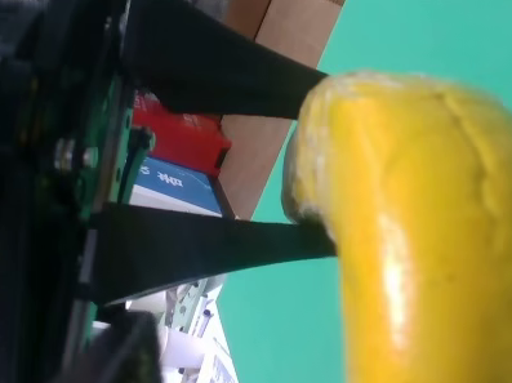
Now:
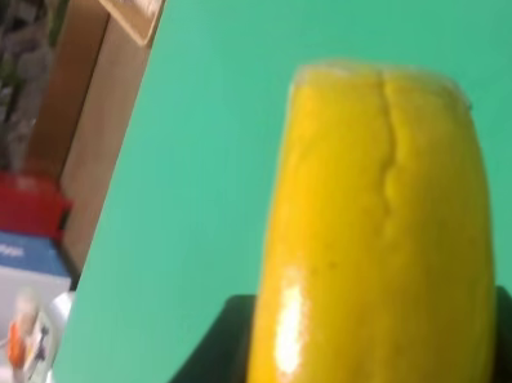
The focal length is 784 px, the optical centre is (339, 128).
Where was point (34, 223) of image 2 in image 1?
[194, 159]
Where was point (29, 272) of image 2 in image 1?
[185, 203]
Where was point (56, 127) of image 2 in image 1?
hidden
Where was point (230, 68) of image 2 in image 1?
[436, 24]
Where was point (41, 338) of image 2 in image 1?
hidden
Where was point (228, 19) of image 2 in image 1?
out of view
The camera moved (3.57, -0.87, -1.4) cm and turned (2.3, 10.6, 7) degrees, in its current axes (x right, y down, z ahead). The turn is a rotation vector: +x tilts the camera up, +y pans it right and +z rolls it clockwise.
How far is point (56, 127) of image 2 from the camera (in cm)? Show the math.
Same point in image 1: hidden, so can't triangulate
Depth by eye: about 397.6 cm
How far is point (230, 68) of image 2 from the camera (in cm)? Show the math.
Same point in image 1: (436, 24)
Lens distortion: small
With the camera's turn undone = (436, 24) rotated by (-2.3, -10.6, -7) degrees = (279, 54)
Shift in x = 279 - 230 = 49 px
Pixels from centre = 279 - 339 = -60 px
Depth = (focal length * move right - pixels from centre * move ahead) / shift = (784 * 3.57 - (-60) * (-1.4)) / 49 = (2798.88 - 84) / 49 = 2714.88 / 49 = 55.4 cm
